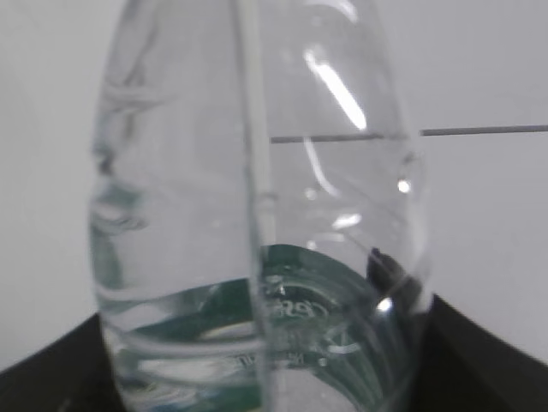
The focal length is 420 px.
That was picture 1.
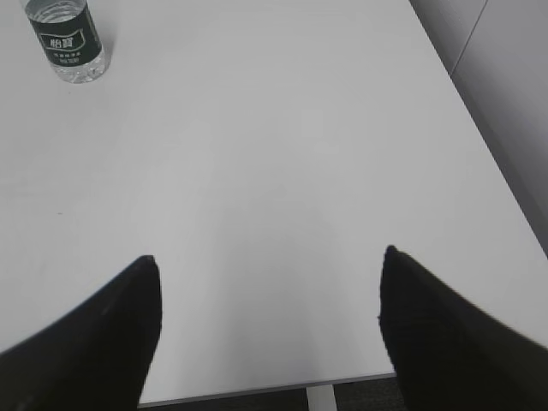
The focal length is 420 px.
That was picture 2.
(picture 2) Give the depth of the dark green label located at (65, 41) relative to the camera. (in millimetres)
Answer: 438
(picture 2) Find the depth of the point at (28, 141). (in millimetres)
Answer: 422
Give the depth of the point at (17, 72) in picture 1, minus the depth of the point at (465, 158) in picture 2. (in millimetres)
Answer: -196
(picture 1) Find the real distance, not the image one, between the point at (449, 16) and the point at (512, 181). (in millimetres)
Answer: 123
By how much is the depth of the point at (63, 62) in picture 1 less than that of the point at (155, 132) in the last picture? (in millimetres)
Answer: 151
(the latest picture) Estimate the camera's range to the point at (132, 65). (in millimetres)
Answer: 496
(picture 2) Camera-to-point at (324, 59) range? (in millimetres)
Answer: 525
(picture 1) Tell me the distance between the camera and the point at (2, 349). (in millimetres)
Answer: 222
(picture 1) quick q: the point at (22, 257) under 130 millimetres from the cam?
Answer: no
